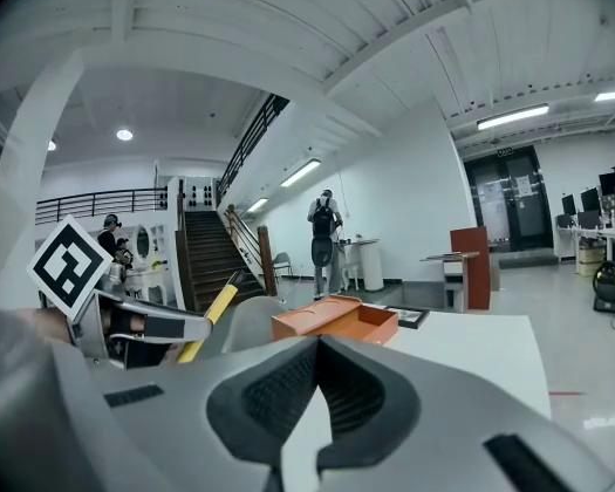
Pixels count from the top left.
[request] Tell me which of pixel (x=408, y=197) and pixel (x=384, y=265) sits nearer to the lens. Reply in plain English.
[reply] Of pixel (x=408, y=197) and pixel (x=384, y=265), the one in front from the camera's view is pixel (x=408, y=197).
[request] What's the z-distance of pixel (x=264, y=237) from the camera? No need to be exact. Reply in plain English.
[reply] In this image, the depth of pixel (x=264, y=237) is roughly 3.2 meters.
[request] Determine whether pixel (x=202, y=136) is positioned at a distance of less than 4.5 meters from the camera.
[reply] Nope.
